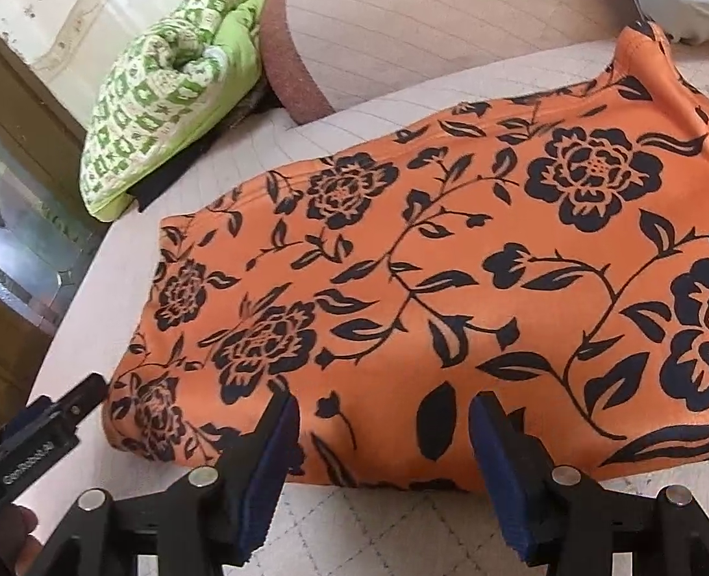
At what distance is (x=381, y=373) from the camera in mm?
175

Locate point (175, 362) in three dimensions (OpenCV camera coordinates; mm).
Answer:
(-134, 55, 274)

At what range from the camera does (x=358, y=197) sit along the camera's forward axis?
27.9 cm

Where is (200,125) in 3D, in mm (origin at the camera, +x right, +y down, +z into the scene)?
(-232, -241, 532)

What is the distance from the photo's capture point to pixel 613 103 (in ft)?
0.645

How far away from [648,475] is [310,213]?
0.882 feet

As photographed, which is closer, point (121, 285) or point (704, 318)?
point (704, 318)

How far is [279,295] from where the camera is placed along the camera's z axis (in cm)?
25.8

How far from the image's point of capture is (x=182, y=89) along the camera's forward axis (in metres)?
0.435

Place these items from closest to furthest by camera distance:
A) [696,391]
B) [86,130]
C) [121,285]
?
[696,391], [121,285], [86,130]

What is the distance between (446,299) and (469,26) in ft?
1.218

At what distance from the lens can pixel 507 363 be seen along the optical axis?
0.153m

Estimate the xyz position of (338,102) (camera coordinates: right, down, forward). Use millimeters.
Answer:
(-25, -256, 513)

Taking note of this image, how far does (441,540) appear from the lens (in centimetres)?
14.2

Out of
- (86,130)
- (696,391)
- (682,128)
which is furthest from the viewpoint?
(86,130)

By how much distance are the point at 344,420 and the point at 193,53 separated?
0.575 metres

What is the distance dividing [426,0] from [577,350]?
43.0cm

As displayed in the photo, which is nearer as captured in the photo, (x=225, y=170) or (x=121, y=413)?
(x=121, y=413)

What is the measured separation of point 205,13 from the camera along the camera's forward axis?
1.636 feet

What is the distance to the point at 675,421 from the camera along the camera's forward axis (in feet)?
0.318

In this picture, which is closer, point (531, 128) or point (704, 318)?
point (704, 318)

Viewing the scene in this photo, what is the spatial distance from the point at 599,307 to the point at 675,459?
0.234 feet

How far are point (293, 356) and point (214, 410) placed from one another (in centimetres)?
5.7
